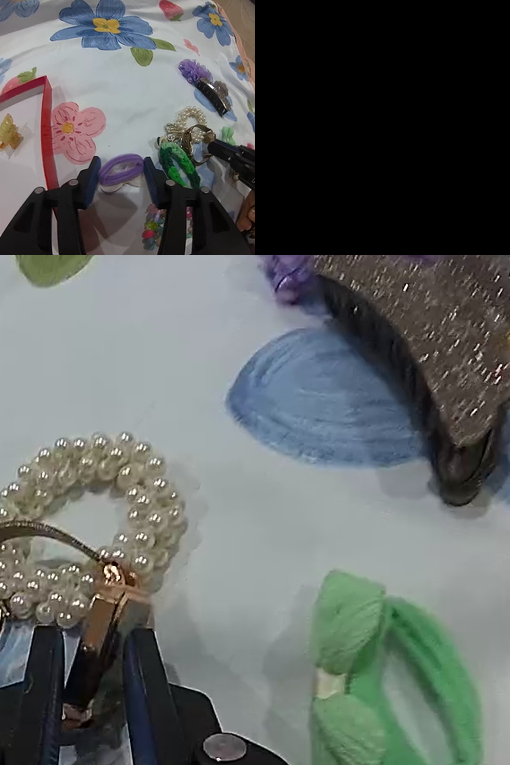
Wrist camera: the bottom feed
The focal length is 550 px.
For this photo, is the spot at (375, 716) or the spot at (200, 284) closer to the camera?
Answer: The spot at (375, 716).
Checking: how far is the spot at (89, 378) from my camera right now? Round it.
Answer: 19 cm.
Where along the depth axis is the spot at (501, 628), counting from the camera? Round it.
Answer: 12 cm.
Figure out whether the spot at (152, 583) or the spot at (7, 335) is nearer the camera.
Answer: The spot at (152, 583).
Would you say the spot at (228, 267) sits under 10 cm away from the camera? Return a boolean.
Answer: False
How much is the distance from the spot at (501, 628) to the spot at (7, 335)? Round it.
Answer: 21 cm.
